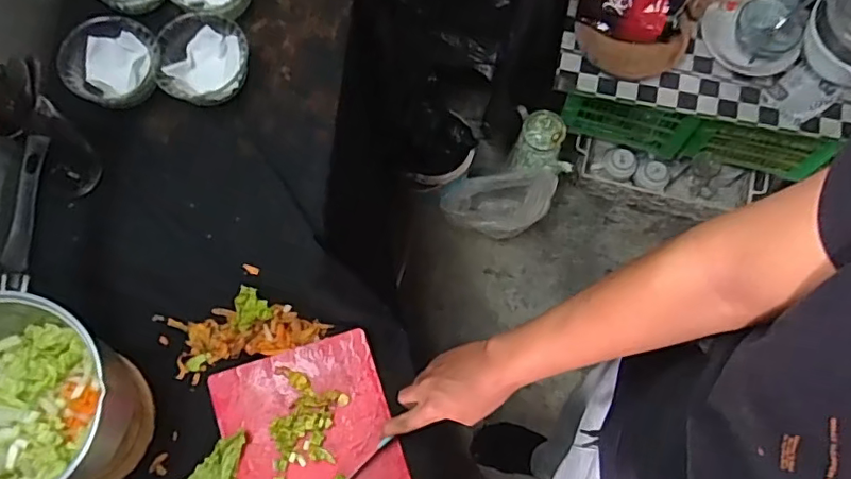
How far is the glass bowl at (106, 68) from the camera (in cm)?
70.9
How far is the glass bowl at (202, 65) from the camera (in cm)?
70.5
